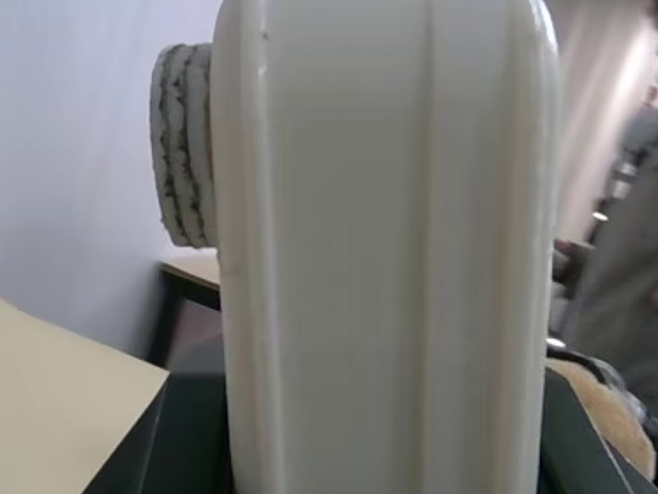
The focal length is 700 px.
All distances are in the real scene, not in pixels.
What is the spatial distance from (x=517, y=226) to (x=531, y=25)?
18 millimetres

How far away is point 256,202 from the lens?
0.202 ft

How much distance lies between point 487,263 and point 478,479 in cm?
1.9

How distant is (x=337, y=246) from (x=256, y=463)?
0.020 m

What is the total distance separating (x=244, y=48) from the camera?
0.207 feet

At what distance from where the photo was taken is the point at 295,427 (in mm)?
60

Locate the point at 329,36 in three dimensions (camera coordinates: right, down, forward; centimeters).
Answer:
(0.0, -1.8, 6.3)

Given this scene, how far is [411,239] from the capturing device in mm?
62

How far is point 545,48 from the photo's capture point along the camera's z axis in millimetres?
64

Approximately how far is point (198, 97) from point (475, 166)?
2.8cm

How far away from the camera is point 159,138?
71mm

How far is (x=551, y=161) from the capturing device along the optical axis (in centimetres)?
6.3

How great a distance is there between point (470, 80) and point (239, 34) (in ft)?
0.068

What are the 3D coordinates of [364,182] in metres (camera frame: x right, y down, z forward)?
(0.003, -0.006, 0.062)

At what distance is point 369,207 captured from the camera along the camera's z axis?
62 mm

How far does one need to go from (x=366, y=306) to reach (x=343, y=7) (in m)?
0.027

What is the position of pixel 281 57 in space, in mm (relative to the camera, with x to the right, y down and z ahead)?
(-4, -17, 63)

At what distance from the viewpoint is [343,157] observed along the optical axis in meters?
0.062
